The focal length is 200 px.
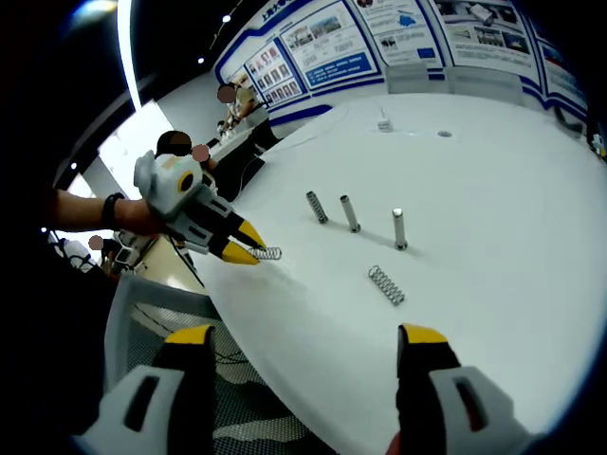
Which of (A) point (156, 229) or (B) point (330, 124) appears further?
(B) point (330, 124)

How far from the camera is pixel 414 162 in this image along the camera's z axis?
13.05 inches

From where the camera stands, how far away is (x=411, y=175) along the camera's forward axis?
31.1 centimetres

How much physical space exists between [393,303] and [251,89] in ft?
13.870

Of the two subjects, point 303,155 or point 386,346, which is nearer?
point 386,346

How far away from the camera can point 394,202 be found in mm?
286

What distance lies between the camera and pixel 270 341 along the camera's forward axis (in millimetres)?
214

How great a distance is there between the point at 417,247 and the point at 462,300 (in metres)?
0.087

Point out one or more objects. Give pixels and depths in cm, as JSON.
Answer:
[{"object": "loose spring", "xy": [386, 284], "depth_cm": 19.7}]

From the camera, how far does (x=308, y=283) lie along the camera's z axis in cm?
25.3

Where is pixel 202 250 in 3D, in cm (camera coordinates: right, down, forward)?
(-12.9, 2.0, 22.2)

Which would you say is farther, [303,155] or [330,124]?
[330,124]

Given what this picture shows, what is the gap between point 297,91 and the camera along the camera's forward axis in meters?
2.503

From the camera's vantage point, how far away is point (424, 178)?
291mm

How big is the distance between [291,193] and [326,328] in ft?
1.019

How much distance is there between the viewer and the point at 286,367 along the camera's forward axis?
0.183m

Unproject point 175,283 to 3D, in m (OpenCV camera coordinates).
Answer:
(-1.520, 0.568, 1.901)

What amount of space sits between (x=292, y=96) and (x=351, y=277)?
10.882ft
